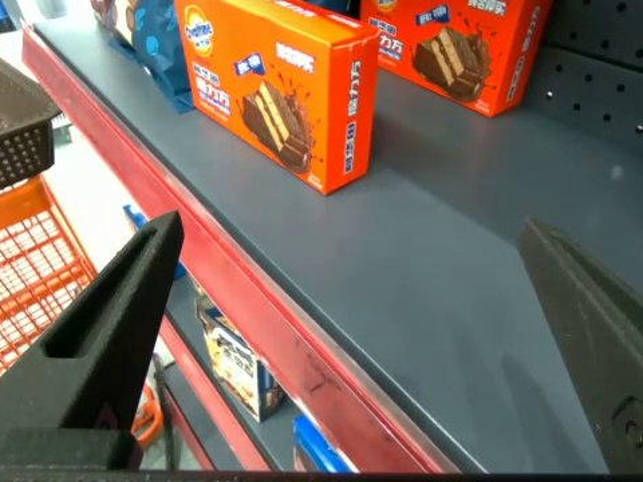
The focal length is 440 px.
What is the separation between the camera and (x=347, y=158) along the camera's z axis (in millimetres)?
315

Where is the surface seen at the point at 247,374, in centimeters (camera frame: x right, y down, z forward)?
(-8.9, 15.9, 53.5)

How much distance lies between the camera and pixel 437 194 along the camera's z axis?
1.047 ft

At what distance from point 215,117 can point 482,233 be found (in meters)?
0.246

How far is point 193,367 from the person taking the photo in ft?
2.172

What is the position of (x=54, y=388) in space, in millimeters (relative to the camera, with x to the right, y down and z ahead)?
(-44, 24, 73)

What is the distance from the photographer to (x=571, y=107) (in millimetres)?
380

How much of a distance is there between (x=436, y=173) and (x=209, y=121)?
0.201 meters

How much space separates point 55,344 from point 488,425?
0.189m

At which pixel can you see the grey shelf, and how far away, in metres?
(433, 268), 0.271 metres

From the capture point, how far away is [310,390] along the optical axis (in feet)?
0.846

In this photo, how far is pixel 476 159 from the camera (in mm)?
348

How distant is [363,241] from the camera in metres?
0.287

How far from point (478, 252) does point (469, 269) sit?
0.017 meters

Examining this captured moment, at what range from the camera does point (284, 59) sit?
0.288 metres

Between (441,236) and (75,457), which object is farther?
(441,236)

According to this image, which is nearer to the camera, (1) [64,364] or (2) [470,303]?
(1) [64,364]

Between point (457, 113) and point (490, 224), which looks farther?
point (457, 113)
